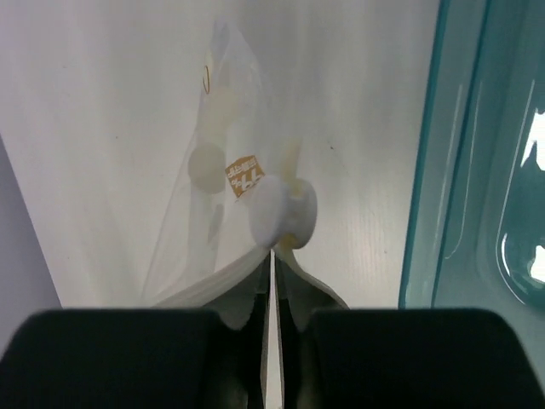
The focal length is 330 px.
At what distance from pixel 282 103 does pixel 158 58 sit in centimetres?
13.1

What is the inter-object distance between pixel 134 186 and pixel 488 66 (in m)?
0.335

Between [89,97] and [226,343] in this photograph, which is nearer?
[226,343]

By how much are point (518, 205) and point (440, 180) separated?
0.041 meters

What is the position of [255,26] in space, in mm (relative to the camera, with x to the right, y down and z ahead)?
(-15, -127, 232)

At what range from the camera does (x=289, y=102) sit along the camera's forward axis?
23.6 centimetres

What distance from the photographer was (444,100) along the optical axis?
0.603 ft

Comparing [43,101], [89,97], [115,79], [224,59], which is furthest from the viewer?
[43,101]

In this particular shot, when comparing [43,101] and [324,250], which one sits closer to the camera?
[324,250]

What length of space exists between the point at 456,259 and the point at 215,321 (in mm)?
209

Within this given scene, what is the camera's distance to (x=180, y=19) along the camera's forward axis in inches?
10.41

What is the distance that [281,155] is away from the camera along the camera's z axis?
0.817 ft

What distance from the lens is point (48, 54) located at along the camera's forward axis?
381mm

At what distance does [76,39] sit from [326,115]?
294 millimetres

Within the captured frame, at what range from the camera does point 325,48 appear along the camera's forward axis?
211 mm

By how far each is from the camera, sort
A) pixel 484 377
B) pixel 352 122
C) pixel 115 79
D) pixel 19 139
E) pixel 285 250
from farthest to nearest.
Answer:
pixel 19 139 > pixel 115 79 > pixel 352 122 > pixel 285 250 > pixel 484 377

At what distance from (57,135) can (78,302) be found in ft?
0.953

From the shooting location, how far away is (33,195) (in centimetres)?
52.7

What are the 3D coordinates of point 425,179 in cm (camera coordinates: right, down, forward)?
(9.1, -1.8, 20.3)

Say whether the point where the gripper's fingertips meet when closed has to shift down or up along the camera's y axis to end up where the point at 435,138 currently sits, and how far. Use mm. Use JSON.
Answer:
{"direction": "up", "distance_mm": 60}

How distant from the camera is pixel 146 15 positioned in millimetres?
282

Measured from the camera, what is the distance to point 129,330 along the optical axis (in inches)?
1.31

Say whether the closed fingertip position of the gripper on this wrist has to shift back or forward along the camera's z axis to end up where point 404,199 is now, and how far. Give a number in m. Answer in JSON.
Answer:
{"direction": "forward", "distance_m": 0.064}

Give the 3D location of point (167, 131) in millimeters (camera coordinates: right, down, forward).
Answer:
(-102, -72, 313)

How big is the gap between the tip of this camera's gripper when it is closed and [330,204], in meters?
0.105

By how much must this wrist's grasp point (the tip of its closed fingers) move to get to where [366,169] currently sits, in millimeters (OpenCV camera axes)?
(62, -45, 72)

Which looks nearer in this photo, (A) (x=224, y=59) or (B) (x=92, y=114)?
(A) (x=224, y=59)
